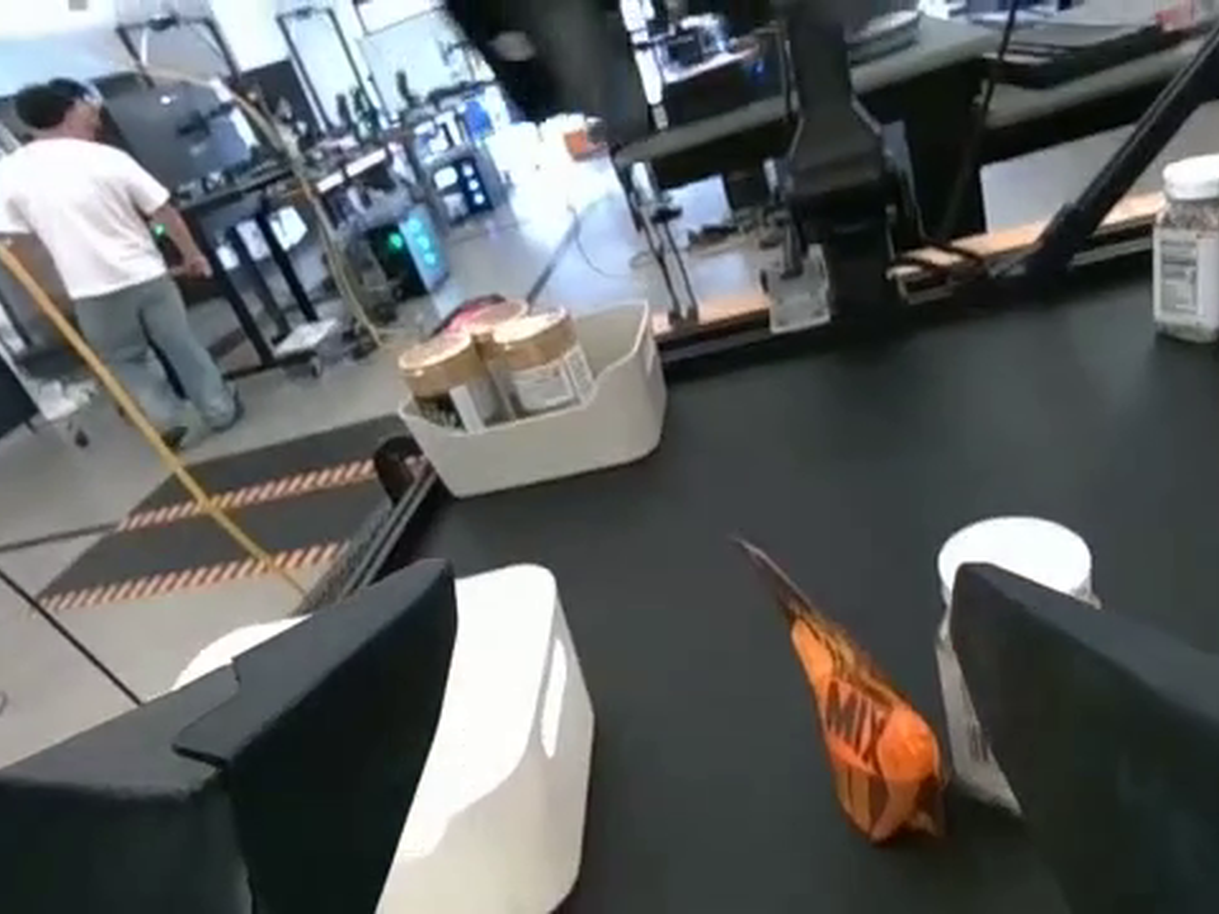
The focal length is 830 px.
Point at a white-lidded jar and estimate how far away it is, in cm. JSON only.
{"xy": [1205, 178], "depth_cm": 47.9}
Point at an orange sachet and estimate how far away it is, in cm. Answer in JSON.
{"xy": [872, 727], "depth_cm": 28.8}
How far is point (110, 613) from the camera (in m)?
2.549
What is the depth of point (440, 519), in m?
0.639
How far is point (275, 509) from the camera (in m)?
2.823
